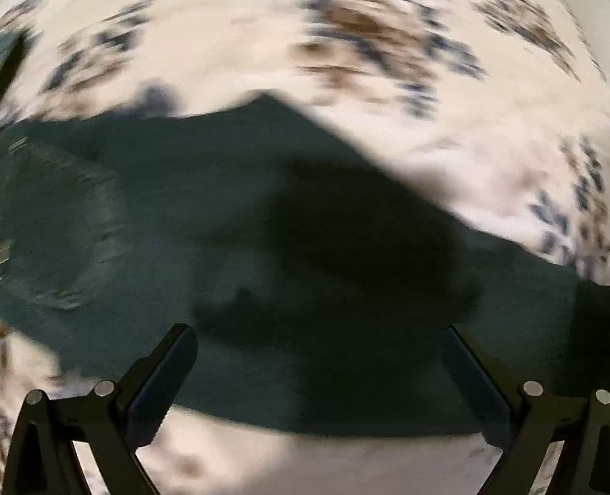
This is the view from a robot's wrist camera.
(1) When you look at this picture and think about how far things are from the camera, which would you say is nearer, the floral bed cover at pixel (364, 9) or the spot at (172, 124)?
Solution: the spot at (172, 124)
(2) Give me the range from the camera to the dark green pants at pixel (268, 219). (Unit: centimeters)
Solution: I'd say 17.6cm.
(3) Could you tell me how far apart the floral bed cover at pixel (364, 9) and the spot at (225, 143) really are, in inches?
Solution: That's roughly 7.9in.
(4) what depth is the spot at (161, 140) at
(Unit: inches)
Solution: Looks like 6.7in.
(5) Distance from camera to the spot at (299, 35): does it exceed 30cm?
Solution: nope
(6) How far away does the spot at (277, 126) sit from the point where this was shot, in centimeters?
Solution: Estimated at 18.3cm.
